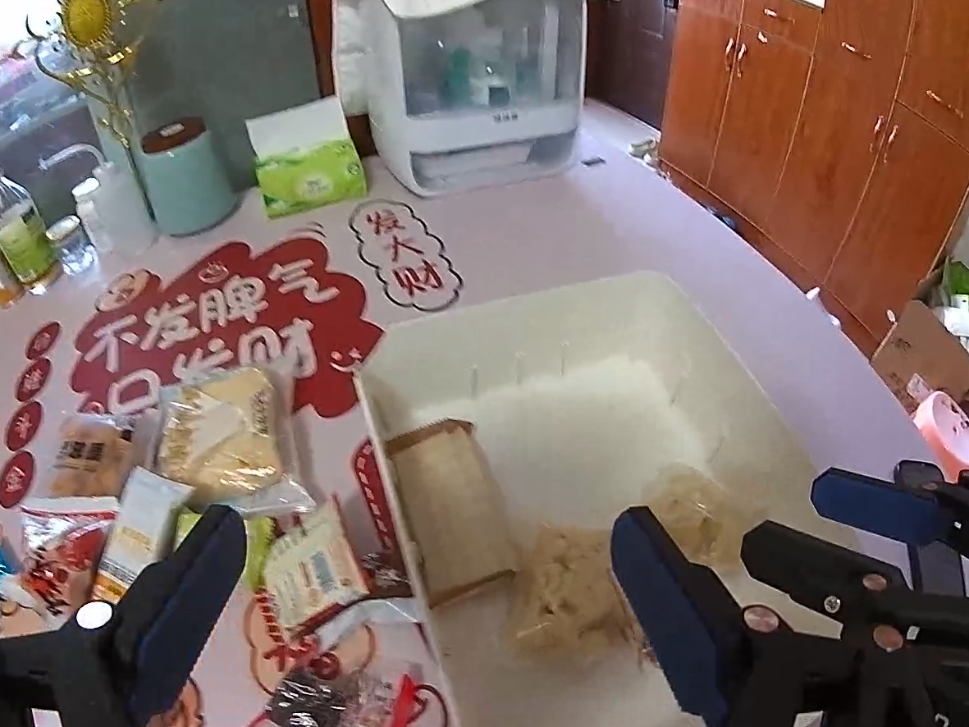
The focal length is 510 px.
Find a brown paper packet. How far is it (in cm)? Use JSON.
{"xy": [450, 509], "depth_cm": 31.1}
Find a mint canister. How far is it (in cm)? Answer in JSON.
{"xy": [183, 173], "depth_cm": 52.6}
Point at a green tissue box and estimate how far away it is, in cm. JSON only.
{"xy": [308, 171], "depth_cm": 56.3}
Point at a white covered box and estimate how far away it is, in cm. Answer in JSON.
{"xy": [474, 84], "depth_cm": 50.7}
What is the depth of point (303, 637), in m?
0.271
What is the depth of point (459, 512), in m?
0.309
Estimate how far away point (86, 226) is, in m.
0.547
